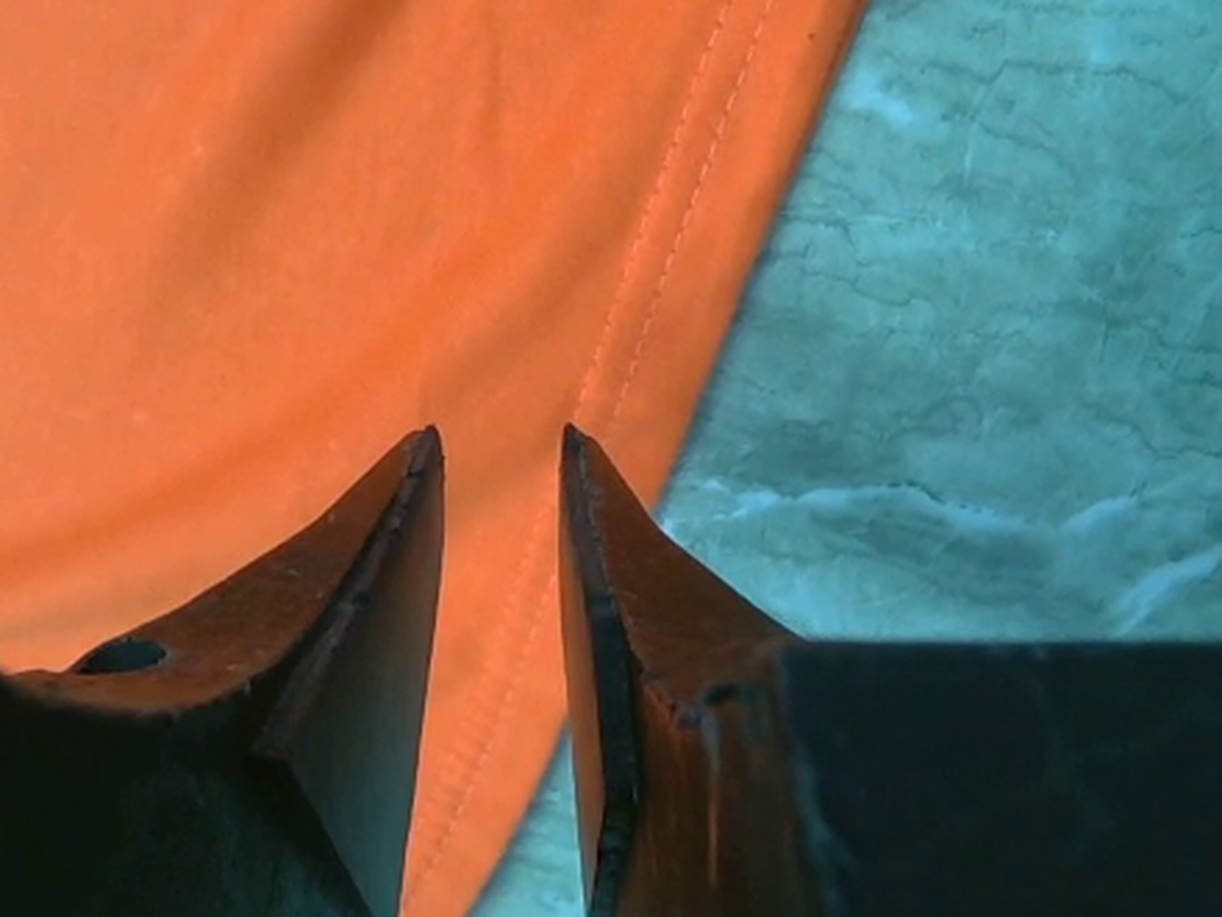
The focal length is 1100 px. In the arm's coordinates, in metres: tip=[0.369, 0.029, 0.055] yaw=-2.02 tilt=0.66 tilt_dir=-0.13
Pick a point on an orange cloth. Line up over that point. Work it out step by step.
Orange cloth: pixel (184, 81)
Going straight down, the gripper lands at: (561, 378)
Error right in the picture ≈ -0.068 m
Error up in the picture ≈ 0.048 m
Picture right, in the arm's axes = (cos(yaw), sin(yaw)) = (cos(-2.02), sin(-2.02)) = (-0.434, -0.901)
Picture up, in the arm's axes = (-sin(yaw), cos(yaw)) = (0.901, -0.434)
Move = error right × picture right + error up × picture up = -0.068 × (-0.434, -0.901) + 0.048 × (0.901, -0.434) = (0.073, 0.040) m
New position = tip + move = (0.369, 0.029) + (0.073, 0.040) = (0.442, 0.069) m
Distance to move = √(0.073² + 0.040²) = 0.083 m
Lined up to begin with (within 0.02 m)? 0.083 ≥ 0.02, so no
